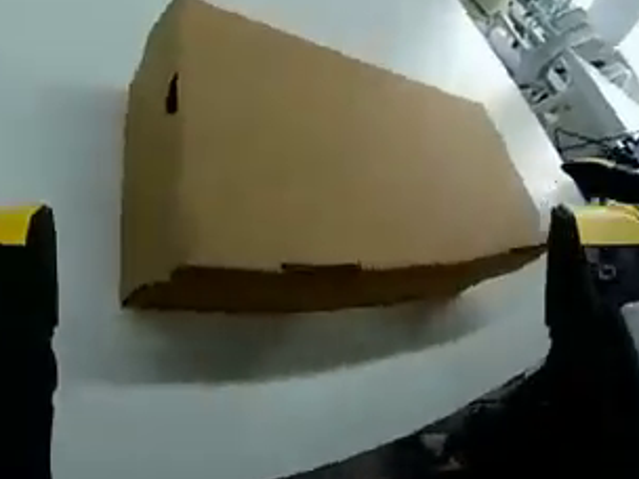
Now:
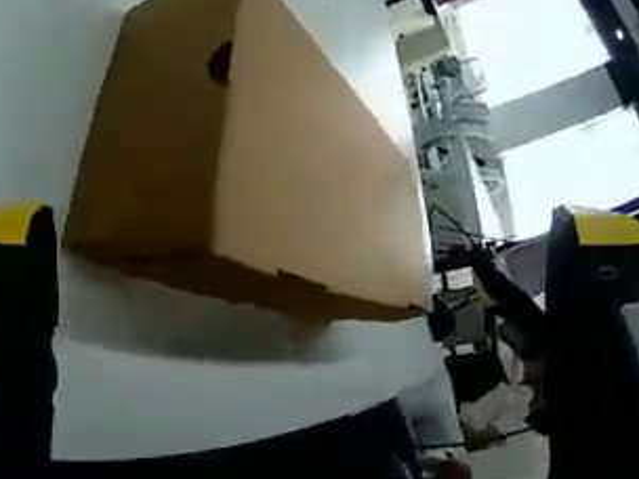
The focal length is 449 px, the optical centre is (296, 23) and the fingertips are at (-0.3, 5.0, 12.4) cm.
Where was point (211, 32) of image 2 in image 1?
[166, 72]
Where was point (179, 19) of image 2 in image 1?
[153, 70]
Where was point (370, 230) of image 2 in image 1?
[429, 189]
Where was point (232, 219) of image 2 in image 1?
[212, 230]
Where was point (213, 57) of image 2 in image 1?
[168, 94]
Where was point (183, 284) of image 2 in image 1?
[235, 307]
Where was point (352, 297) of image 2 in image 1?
[404, 268]
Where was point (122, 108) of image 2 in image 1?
[133, 166]
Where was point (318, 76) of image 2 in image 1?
[313, 67]
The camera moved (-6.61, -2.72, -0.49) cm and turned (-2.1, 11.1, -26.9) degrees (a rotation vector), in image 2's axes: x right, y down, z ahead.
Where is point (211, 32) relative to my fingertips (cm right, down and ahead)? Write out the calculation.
Same point in image 1: (166, 72)
Lens distortion: small
Without the rotation = (166, 72) rotated by (2.1, -11.1, 26.9) degrees = (63, -31)
Disparity in x = 63 - 211 = -148 px
Pixels from centre = 63 - 296 = -233 px
Depth = (focal length · move right - pixels from centre · move ahead) / disparity = (449 · (-6.61) - (-233) · (-0.49)) / (-148) = (-2967.89 - 114.17) / (-148) = -3082.06 / (-148) = 20.8 cm
Right of the camera = (x - centre x) · depth / focal length = (211 - 296) · 20.8 / 449 = -3.9 cm
Down from the camera = (y - centre y) · depth / focal length = (32 - 23) · 20.8 / 449 = 0.4 cm
Offset = (right, down, depth) - fingertips = (-3.9, 0.4, 20.8) - (-0.3, 5.0, 12.4) = (-3.6, -4.6, 8.4) cm
Between the fingers? no
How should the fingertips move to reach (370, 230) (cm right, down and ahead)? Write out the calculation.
Same point in image 1: (429, 189)
Lens distortion: large, but it has little effect on this depth
Without the rotation = (429, 189) rotated by (2.1, -11.1, 26.9) degrees = (259, 189)
Disparity in x = 259 - 370 = -111 px
Pixels from centre = 259 - 296 = -37 px
Depth = (focal length · move right - pixels from centre · move ahead) / disparity = (449 · (-6.61) - (-37) · (-0.49)) / (-111) = (-2967.89 - 18.13) / (-111) = -2986.02 / (-111) = 26.9 cm
Right of the camera ≈ 4.9 cm
Down from the camera ≈ 13.6 cm
Offset = (right, down, depth) - fingertips = (4.9, 13.6, 26.9) - (-0.3, 5.0, 12.4) = (5.2, 8.6, 14.5) cm
Between the fingers? no
